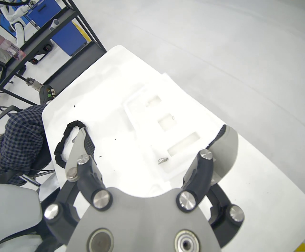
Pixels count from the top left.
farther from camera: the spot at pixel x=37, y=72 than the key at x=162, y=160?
yes
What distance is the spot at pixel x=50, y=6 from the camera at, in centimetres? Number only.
134.1
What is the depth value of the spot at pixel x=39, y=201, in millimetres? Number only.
415
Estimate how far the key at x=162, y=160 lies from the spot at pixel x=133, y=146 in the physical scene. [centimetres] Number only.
11.2
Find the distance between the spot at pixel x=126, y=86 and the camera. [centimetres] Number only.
50.0
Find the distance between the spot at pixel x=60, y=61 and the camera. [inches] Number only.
80.4
